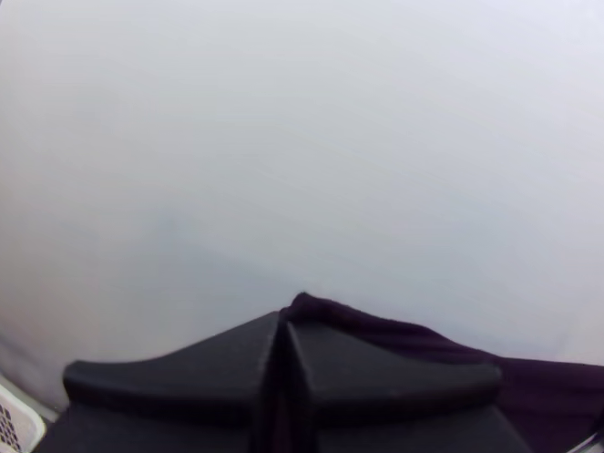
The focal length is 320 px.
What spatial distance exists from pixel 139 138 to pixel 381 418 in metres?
0.424

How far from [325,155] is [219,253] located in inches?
7.66

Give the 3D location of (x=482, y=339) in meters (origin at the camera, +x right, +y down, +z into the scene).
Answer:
(0.338, 0.204, 0.486)

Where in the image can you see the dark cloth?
(567, 386)

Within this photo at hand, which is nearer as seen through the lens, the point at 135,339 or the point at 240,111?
the point at 240,111

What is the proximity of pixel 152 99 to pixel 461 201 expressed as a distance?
1.451 ft

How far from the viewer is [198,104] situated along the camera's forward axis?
0.358 m

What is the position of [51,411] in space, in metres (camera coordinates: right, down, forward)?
(-0.685, 0.511, 0.544)

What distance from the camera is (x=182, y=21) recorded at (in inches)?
12.64

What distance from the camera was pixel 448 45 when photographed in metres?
0.340

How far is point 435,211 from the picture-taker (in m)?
0.411

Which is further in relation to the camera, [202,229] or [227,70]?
[202,229]

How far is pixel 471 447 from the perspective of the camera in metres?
0.033

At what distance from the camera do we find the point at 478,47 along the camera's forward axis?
0.339m

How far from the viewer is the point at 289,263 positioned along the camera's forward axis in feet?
1.405

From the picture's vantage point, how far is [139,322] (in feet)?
1.490

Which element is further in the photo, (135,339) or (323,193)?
(135,339)

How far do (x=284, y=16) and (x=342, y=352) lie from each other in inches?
15.42
